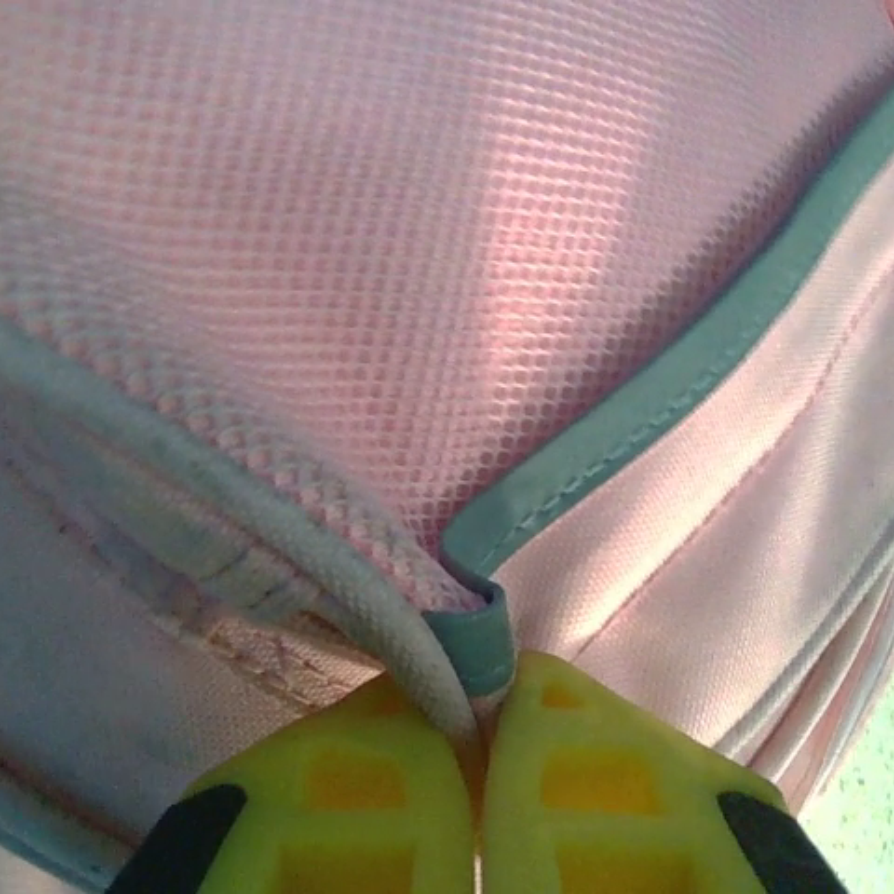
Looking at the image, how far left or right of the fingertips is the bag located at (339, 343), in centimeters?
Close to 1.6 centimeters left.
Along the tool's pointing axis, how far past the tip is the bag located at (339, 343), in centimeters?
0.8 centimeters forward.
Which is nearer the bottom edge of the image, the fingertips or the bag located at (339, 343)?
The fingertips are closer to the bottom edge than the bag located at (339, 343).
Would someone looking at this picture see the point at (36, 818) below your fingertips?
Yes.
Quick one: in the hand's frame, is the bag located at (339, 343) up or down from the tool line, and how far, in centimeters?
It's 4.7 centimeters up.
